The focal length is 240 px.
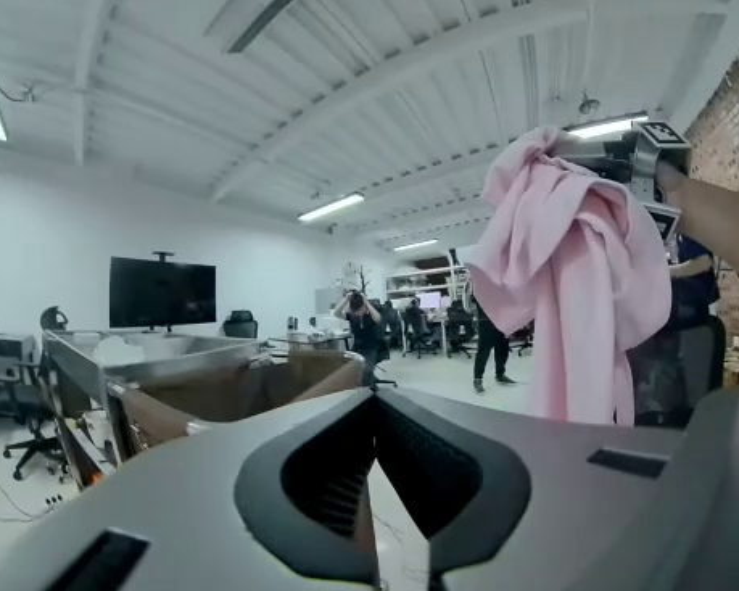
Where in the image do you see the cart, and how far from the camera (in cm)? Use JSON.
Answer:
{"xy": [243, 387], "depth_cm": 53.9}

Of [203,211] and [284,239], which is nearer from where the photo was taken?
[203,211]

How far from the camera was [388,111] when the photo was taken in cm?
193.2

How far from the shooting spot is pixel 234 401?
19.76 inches

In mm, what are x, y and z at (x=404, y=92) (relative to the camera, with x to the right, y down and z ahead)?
(306, -1759, 1679)

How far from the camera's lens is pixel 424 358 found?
4796 millimetres

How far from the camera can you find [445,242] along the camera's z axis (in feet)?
17.572

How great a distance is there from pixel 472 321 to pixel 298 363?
167.46 inches

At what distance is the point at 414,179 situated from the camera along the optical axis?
10.300 ft

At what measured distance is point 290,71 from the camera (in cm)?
136.9

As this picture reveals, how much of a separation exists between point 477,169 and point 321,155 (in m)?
2.069

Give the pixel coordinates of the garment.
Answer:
(573,274)

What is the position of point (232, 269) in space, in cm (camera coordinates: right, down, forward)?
(-204.7, -34.8, 337.0)

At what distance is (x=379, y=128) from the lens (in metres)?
2.169

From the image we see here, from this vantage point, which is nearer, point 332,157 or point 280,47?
point 280,47

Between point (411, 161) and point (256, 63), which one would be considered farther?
point (411, 161)

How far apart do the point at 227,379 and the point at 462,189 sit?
14.126 ft

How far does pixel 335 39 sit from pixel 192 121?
5.226 ft

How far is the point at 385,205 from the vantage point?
14.131ft
